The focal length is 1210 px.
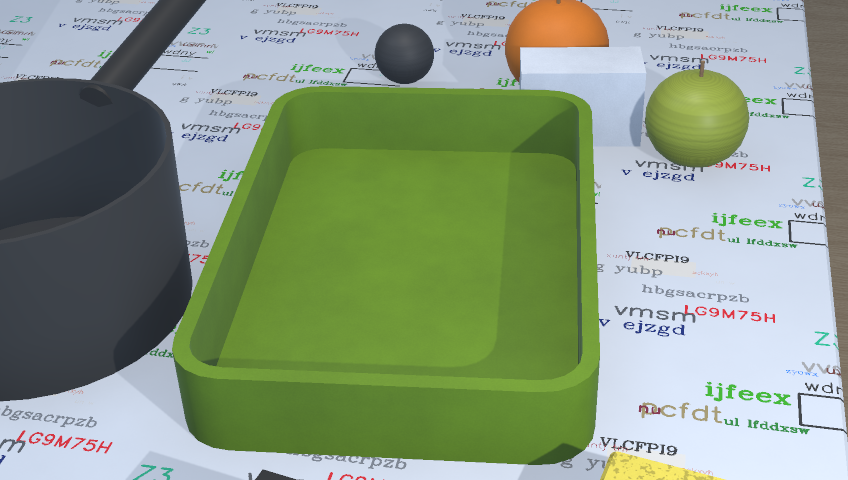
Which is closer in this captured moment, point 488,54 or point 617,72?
point 617,72

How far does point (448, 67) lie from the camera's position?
897 mm

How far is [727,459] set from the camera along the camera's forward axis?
0.558m

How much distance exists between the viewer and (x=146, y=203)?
598 mm

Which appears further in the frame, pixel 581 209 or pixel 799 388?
pixel 581 209

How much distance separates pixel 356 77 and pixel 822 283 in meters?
0.377

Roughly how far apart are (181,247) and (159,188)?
0.051 metres

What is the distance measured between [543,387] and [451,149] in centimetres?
28.5

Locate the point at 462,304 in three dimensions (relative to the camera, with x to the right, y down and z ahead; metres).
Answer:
(0.021, 0.035, 0.655)

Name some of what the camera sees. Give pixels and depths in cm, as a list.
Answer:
- ball (404, 53): 84.8 cm

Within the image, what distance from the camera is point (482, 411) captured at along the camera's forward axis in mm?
543

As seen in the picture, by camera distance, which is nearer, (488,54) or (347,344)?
(347,344)

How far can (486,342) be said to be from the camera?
0.628 meters

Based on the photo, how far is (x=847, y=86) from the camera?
253.2 cm

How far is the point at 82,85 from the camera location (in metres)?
0.686

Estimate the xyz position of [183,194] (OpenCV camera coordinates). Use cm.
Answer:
(-15.1, -2.9, 76.2)

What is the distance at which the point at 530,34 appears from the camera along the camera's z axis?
32.07 inches

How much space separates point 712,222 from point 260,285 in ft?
0.879
